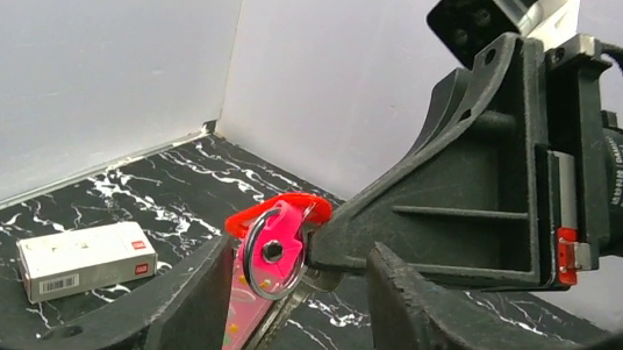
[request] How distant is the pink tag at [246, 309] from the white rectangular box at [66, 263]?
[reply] 32.4cm
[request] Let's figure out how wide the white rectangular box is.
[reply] 5.9cm
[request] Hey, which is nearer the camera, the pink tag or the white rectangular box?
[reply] the pink tag
